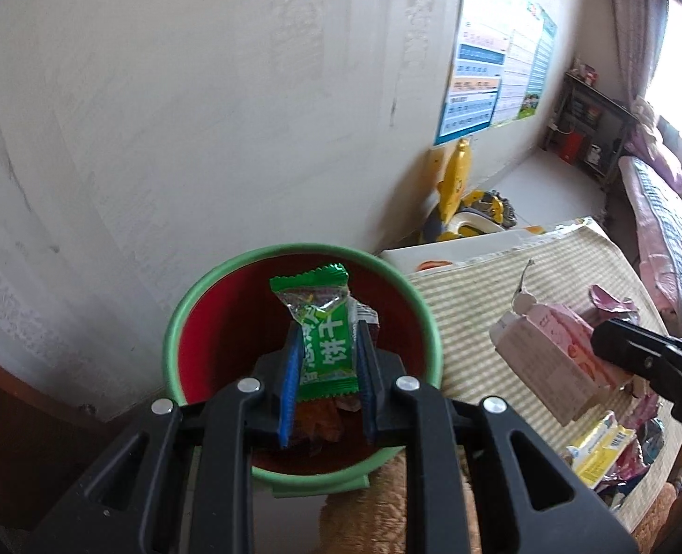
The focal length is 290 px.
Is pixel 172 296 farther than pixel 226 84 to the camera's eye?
Yes

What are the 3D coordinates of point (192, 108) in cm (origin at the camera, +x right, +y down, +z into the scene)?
(-16.5, -18.5, 24.9)

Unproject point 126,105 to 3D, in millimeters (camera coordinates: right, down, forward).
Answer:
(-218, -170, 192)

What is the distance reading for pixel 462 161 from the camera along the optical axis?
654 millimetres

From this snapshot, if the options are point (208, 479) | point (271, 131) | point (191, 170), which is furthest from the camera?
point (271, 131)

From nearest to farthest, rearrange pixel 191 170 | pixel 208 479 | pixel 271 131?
pixel 208 479
pixel 191 170
pixel 271 131

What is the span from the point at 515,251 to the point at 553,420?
0.24 metres

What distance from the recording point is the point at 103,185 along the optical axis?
0.23 meters

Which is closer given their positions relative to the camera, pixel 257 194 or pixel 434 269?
pixel 434 269

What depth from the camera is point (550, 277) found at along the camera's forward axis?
336 millimetres

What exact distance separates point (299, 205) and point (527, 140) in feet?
5.35

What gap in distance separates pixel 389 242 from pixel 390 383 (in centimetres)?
76.3

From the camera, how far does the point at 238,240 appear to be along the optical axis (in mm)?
437

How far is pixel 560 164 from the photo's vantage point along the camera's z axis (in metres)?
1.66

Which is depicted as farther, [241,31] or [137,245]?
[137,245]

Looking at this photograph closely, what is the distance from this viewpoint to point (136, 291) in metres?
0.35

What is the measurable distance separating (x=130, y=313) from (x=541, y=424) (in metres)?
0.56

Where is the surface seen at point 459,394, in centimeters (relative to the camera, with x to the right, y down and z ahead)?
(11.1, 11.1, 24.0)

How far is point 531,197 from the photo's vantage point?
4.222 ft

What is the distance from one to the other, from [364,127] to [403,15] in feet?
0.73

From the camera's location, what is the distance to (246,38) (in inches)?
8.94

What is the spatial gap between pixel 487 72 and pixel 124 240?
938 millimetres

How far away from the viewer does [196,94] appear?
24.1 cm
